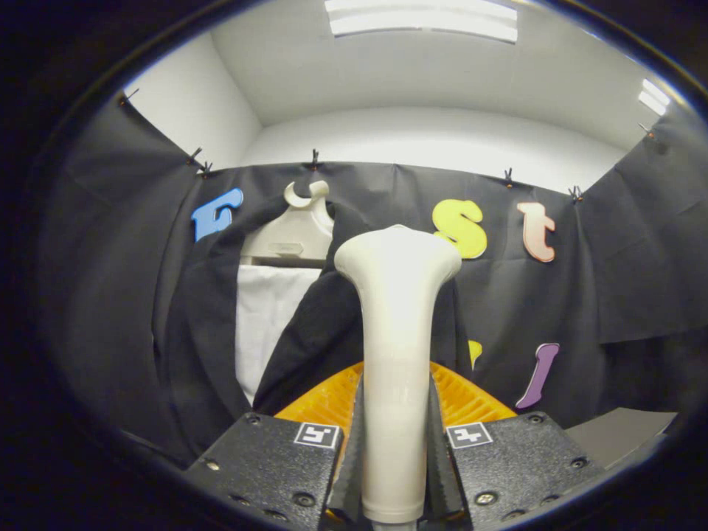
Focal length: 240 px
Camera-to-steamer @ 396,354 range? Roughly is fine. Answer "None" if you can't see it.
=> about 110 mm
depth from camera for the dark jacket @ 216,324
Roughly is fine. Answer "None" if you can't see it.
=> about 221 mm
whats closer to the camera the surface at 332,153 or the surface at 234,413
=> the surface at 234,413
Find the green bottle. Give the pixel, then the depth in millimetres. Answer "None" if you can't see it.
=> None
